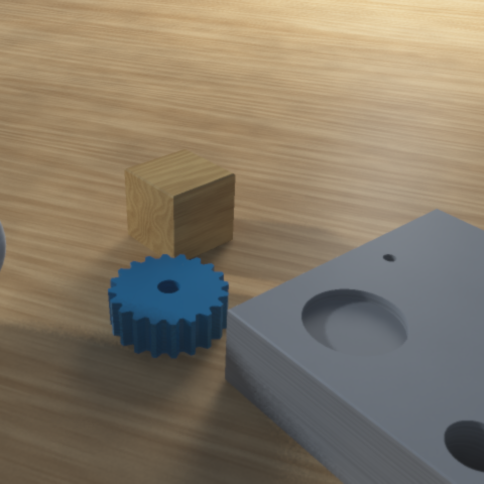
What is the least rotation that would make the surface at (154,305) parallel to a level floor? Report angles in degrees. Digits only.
0
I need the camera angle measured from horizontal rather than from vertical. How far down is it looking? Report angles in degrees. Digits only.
32
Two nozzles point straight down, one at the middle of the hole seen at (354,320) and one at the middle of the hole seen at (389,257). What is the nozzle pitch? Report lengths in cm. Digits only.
4.1
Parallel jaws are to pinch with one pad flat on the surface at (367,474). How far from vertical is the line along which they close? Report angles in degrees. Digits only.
90
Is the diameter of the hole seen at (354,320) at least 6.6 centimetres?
No.
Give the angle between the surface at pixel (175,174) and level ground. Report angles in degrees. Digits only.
0
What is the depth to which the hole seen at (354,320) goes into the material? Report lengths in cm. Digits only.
0.4
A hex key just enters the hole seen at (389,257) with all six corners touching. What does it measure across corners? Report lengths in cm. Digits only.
0.5
